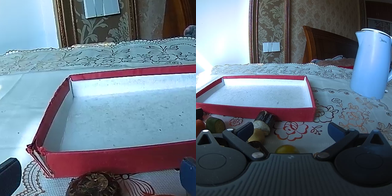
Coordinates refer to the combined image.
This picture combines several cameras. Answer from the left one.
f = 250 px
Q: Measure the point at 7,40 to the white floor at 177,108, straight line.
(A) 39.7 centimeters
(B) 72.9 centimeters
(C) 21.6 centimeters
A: (B) 72.9 centimeters
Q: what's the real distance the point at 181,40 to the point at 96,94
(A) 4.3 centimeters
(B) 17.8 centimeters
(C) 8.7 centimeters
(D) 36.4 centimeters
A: (D) 36.4 centimeters
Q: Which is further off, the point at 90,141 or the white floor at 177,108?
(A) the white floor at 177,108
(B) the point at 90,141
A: (A) the white floor at 177,108
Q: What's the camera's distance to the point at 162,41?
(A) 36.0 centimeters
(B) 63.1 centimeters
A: (B) 63.1 centimeters
